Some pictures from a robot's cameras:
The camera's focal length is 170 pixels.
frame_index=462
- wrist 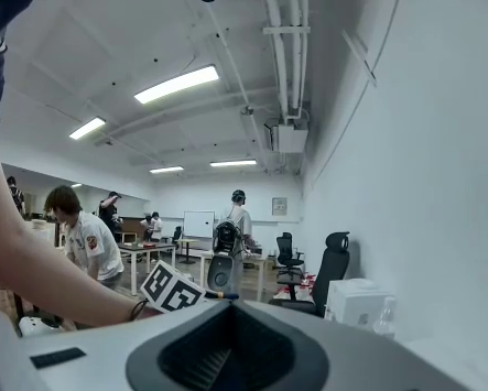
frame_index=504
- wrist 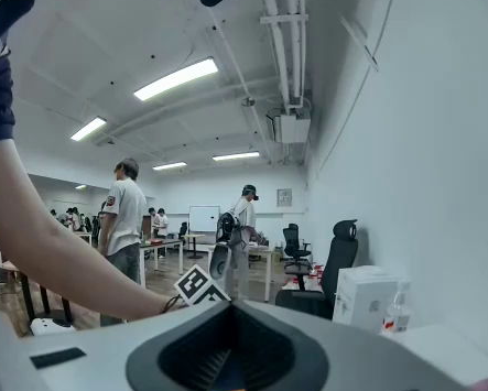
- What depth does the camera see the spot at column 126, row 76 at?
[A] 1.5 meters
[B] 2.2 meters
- B
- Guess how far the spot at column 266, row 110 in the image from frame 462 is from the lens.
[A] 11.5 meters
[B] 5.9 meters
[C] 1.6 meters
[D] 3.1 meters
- D
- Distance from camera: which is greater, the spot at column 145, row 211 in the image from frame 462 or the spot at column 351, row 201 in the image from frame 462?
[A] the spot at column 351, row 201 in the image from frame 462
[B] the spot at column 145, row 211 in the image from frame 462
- B
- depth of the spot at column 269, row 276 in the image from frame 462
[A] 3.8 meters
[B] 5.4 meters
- A
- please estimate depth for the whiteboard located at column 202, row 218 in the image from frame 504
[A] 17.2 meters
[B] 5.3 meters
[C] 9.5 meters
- B
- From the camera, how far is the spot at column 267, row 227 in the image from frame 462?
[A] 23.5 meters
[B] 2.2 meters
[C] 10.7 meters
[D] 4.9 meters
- D
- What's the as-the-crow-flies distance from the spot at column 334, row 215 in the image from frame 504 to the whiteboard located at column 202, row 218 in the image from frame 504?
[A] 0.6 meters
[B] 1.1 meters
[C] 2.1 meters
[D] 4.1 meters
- D
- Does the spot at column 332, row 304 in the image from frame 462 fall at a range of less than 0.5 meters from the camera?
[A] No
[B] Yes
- A
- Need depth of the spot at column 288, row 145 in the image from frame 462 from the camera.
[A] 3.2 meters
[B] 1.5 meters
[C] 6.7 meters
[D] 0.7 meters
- A
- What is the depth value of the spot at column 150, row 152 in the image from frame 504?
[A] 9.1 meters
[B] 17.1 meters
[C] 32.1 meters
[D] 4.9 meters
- D
